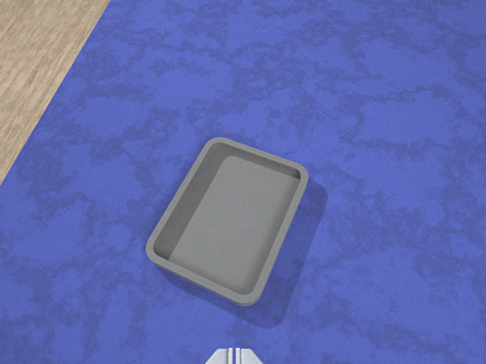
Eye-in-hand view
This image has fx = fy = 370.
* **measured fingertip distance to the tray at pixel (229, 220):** 9 inches
